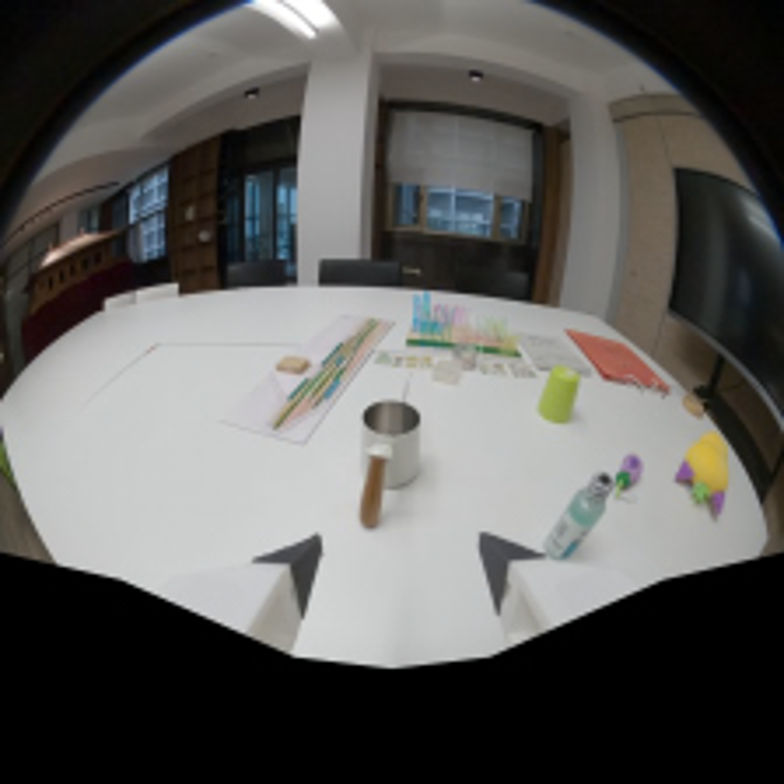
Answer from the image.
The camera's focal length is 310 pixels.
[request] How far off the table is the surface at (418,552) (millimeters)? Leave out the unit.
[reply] 0
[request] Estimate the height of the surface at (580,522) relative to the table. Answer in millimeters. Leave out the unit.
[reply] 75
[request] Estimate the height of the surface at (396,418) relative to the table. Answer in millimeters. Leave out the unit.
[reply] 69
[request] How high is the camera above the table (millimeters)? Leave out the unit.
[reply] 305
